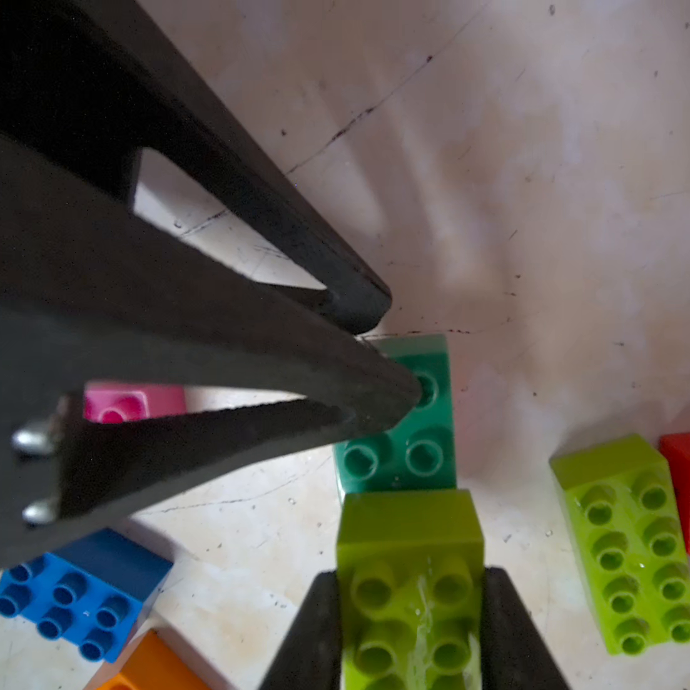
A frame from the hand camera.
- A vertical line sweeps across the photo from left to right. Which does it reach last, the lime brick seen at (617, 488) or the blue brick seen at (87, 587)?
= the lime brick
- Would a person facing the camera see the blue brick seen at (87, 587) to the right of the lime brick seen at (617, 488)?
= yes
